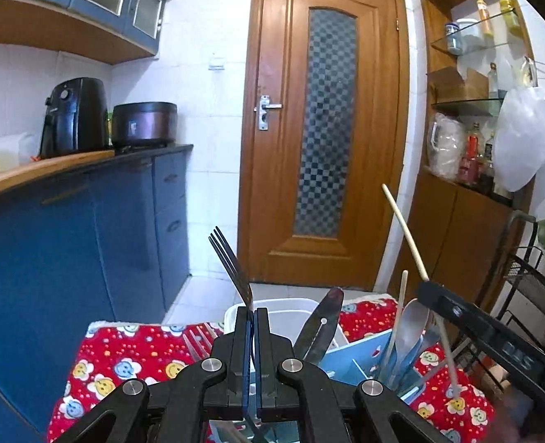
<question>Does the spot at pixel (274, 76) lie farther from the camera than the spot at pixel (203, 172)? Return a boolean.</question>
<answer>false</answer>
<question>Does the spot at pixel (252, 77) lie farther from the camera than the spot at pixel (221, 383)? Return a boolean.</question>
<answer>true</answer>
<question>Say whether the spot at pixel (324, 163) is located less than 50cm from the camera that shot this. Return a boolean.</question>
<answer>false</answer>
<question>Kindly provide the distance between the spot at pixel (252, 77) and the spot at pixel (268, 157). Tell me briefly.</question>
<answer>Just about 43cm.</answer>
